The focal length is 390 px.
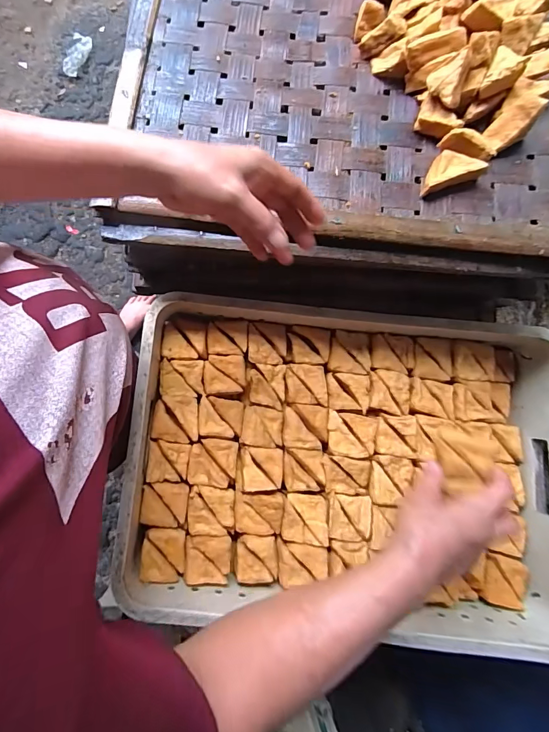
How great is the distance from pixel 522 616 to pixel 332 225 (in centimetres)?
60.3

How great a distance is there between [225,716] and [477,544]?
0.28m

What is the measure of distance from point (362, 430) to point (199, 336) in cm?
27.8

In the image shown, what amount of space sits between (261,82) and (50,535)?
1.795 ft

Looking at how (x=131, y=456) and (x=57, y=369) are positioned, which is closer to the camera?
(x=57, y=369)

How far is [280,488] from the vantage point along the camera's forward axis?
0.62 metres

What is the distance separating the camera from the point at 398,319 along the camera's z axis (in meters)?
0.60

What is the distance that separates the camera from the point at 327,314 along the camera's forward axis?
580 millimetres

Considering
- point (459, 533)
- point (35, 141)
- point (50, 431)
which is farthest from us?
point (459, 533)

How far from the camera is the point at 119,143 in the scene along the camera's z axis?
280 mm

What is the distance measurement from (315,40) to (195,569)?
726mm

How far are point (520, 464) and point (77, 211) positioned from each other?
1.43 meters

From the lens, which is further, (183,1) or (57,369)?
(183,1)

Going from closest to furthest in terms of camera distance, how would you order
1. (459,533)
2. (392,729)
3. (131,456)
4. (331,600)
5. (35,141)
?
(35,141)
(331,600)
(459,533)
(131,456)
(392,729)

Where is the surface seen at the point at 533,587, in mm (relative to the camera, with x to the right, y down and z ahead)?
(357, 303, 677)

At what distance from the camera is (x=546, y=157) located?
495mm

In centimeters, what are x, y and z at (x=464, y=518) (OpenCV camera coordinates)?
(18.3, 14.5, 45.3)

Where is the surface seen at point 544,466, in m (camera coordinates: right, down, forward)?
(0.379, 0.135, 0.662)

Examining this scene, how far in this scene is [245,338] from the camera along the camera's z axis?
60.5 centimetres

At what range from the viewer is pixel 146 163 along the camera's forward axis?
0.28 metres

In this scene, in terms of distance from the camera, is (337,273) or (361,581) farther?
(337,273)

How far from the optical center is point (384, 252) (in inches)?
18.71

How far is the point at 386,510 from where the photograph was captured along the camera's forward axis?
24.58 inches
